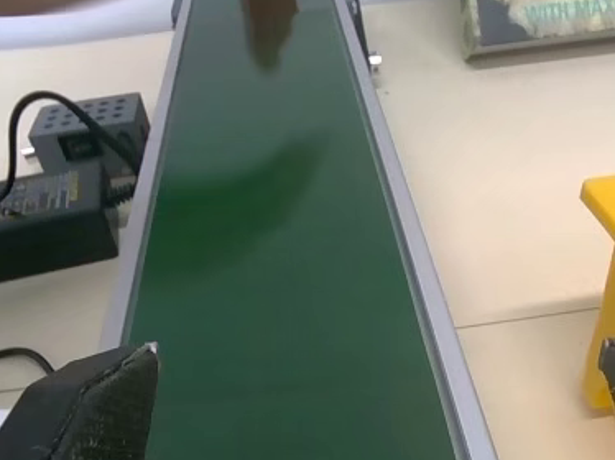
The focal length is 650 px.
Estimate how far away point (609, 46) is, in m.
0.472
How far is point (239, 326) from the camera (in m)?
0.192
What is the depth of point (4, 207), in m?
0.330
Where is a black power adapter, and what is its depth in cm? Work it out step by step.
Pixel: (56, 222)
Edge pixels: (11, 193), (29, 275)
Size in the image = √((29 − 11)² + (275 − 193)²) = 84 px
True size ≈ 4.4 cm
Distance from the camera = focal length × true size / size in the image = 650 × 4.4 / 84 = 34.0 cm
